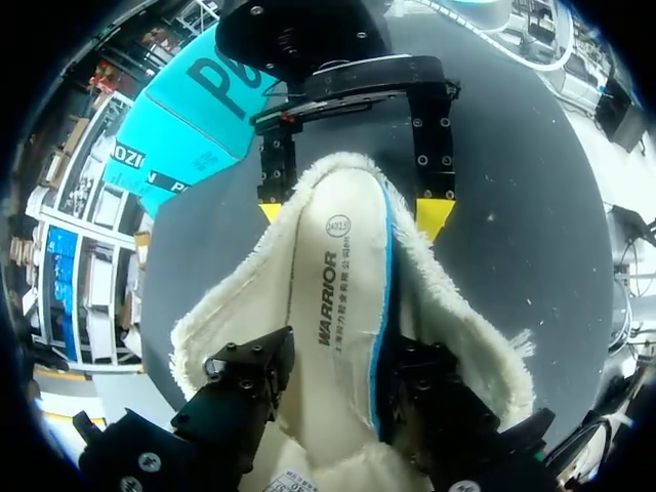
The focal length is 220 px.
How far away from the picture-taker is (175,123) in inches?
5.60

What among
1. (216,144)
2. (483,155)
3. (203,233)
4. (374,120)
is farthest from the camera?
(203,233)

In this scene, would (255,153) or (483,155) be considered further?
(255,153)

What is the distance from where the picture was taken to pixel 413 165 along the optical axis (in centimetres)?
14.4

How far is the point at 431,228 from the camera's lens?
0.102m

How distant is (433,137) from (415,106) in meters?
0.020

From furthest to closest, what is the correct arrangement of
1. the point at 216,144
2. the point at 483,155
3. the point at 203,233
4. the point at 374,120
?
the point at 203,233 > the point at 216,144 > the point at 374,120 > the point at 483,155

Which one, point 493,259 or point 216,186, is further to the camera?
point 216,186

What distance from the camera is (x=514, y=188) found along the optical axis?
0.368 feet

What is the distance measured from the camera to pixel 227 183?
0.222m

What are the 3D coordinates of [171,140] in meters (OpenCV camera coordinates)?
(-0.180, -0.124, 0.165)

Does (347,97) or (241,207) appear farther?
(241,207)

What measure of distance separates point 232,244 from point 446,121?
20.0 cm

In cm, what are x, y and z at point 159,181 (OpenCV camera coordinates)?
(-27.1, -11.0, 24.1)

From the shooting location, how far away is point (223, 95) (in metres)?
0.184

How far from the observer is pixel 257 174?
0.203 m

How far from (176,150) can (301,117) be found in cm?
17.3

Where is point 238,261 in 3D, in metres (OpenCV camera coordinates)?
(-0.089, 0.008, 0.187)

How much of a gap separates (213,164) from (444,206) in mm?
256

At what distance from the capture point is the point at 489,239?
0.377 ft

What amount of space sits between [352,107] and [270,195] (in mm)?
79

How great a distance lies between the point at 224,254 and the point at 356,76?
0.618ft

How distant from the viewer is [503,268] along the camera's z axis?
10.7cm
